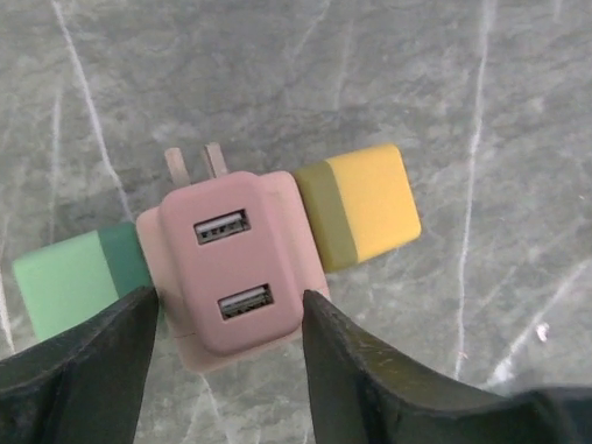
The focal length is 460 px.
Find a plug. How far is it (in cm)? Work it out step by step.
Pixel: (228, 247)
Edge pixels: (207, 180), (263, 350)
Size in the image = sqrt((263 - 207)^2 + (350 - 180)^2) = 179 px
Physical size ≈ 5.9 cm
Depth = focal length * physical size / size in the image = 460 * 5.9 / 179 = 15.2 cm
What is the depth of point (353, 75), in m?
0.220
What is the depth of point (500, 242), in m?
0.236
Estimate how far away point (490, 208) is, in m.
0.234
